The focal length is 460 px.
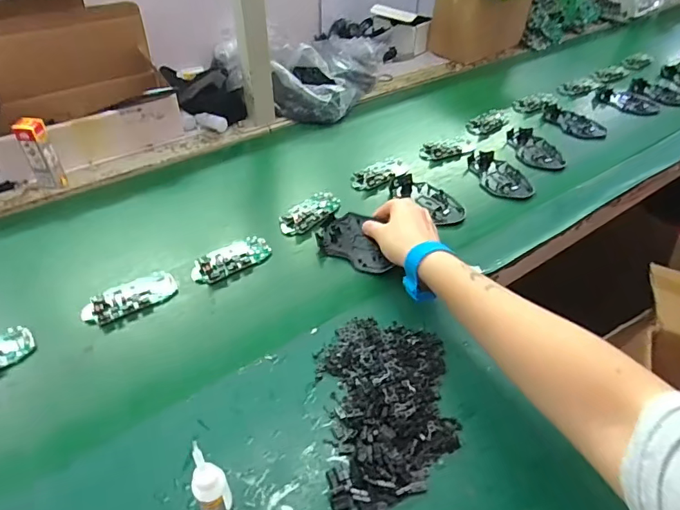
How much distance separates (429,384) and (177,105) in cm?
59.6

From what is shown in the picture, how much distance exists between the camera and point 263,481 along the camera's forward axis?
38.0 centimetres

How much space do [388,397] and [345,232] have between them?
23.9cm

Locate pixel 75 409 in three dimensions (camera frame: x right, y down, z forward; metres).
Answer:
(-0.241, 0.140, 0.419)

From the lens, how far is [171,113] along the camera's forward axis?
75.8 centimetres

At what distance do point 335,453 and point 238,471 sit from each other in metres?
0.082

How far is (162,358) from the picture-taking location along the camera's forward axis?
18.01 inches

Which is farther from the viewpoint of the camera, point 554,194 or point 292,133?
point 292,133

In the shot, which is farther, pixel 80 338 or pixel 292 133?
pixel 292 133

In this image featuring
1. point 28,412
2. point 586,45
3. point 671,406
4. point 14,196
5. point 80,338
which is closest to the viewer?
point 671,406

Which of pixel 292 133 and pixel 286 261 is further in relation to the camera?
pixel 292 133

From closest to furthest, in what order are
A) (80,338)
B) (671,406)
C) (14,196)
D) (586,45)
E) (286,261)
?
(671,406) → (80,338) → (286,261) → (14,196) → (586,45)

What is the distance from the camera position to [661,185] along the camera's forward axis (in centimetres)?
76.9

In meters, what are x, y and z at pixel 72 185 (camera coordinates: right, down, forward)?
(-0.396, -0.103, 0.681)

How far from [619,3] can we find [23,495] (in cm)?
167.3

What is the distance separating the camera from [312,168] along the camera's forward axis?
905 millimetres

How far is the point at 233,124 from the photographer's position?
0.808 metres

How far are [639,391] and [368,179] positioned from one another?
463 millimetres

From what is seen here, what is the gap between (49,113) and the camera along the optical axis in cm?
72.1

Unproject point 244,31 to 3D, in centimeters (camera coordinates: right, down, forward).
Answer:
(-14.5, -33.9, 69.9)

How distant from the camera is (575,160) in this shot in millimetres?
756

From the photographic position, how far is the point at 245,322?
1.638 feet

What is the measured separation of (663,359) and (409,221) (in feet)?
1.650
